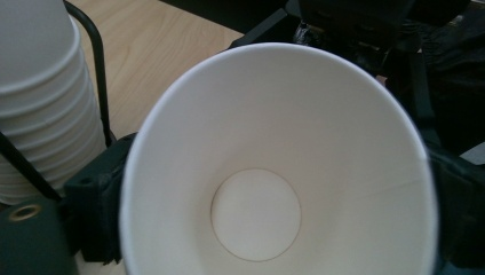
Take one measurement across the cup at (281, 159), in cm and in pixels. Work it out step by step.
Real size ~ 8.8 cm
Endpoints: (128, 159), (427, 159)
Size in the image = 427 - 128 = 299 px
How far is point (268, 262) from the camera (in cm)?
12.8
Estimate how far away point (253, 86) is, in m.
0.090
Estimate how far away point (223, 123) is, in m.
0.098
